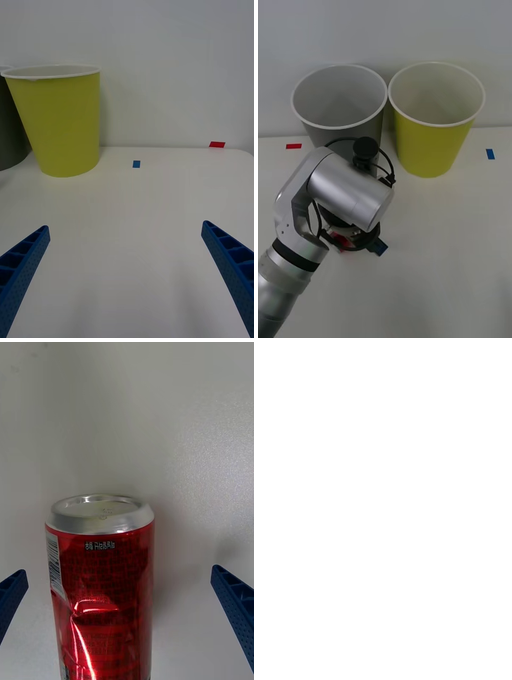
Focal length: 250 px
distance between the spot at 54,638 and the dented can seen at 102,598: 9.8 cm
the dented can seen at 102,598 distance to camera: 10.7 cm
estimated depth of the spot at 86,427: 13.7 cm
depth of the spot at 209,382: 12.1 cm
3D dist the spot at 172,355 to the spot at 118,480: 7.0 cm
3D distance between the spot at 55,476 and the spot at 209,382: 9.7 cm
